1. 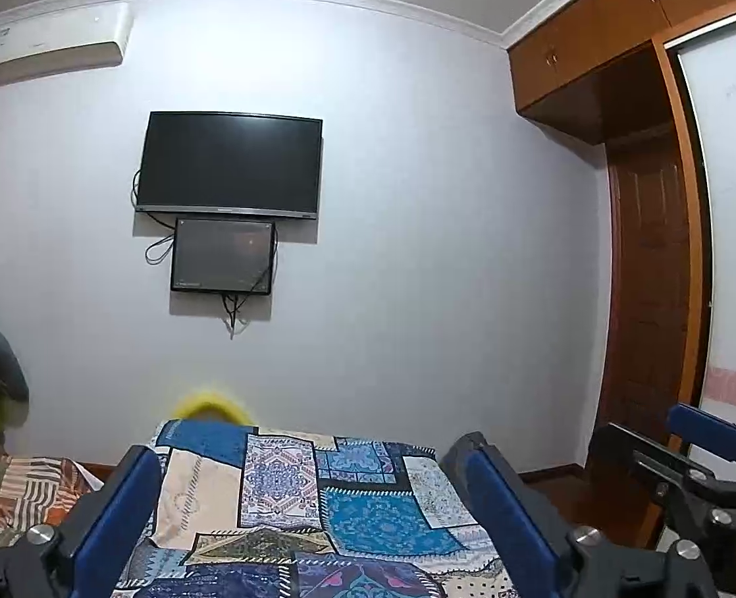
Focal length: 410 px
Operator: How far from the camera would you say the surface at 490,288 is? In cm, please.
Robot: It's 193 centimeters away.
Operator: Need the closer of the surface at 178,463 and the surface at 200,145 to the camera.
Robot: The surface at 178,463, it seems.
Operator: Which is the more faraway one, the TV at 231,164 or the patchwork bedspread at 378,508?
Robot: The farther one is the TV.
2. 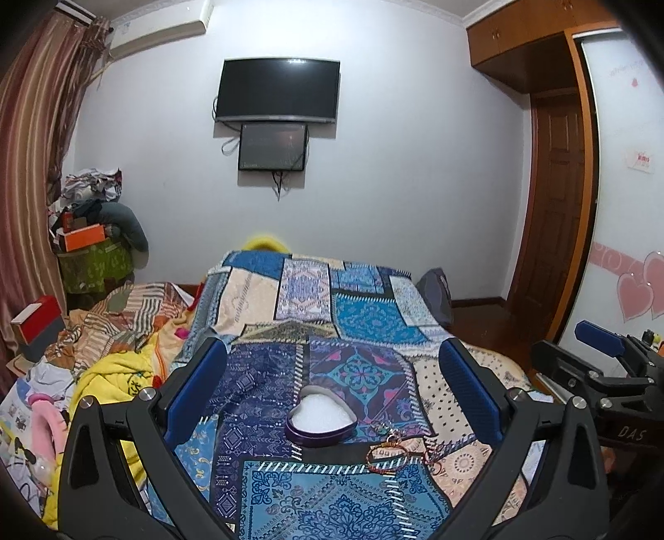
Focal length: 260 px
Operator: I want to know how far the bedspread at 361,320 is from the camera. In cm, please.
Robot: The depth is 76 centimeters.
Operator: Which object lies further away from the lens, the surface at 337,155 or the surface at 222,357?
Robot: The surface at 337,155 is more distant.
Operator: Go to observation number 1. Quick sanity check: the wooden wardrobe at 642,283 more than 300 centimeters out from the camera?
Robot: no
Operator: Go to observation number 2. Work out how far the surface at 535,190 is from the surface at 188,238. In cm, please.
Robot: About 275 centimeters apart.
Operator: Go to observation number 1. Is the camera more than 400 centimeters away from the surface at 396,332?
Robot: no
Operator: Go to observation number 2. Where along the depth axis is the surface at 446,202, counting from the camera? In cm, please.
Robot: Approximately 169 centimeters.
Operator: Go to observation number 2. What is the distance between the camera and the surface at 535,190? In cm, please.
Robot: It's roughly 160 centimeters from the lens.
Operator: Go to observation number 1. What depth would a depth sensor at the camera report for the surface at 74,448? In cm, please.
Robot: Approximately 135 centimeters.
